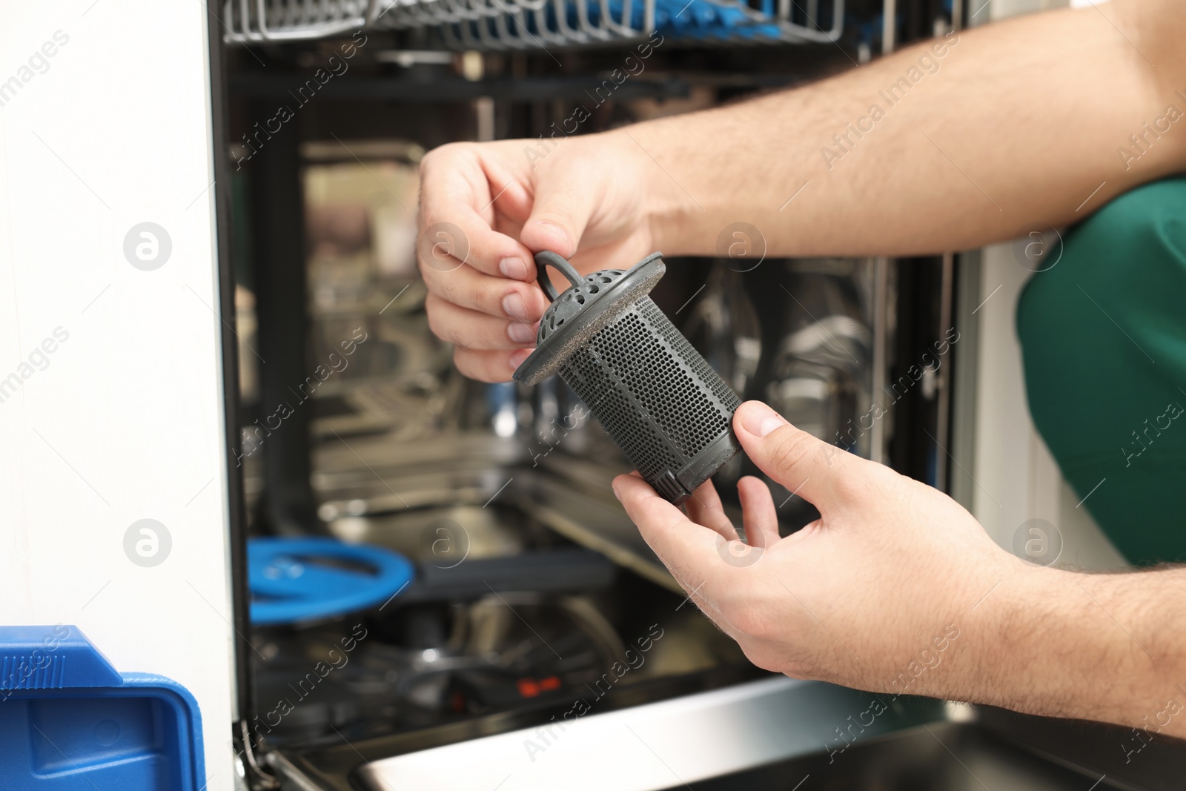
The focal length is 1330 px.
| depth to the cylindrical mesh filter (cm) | 54 |
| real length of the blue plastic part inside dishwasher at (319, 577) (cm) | 12 |
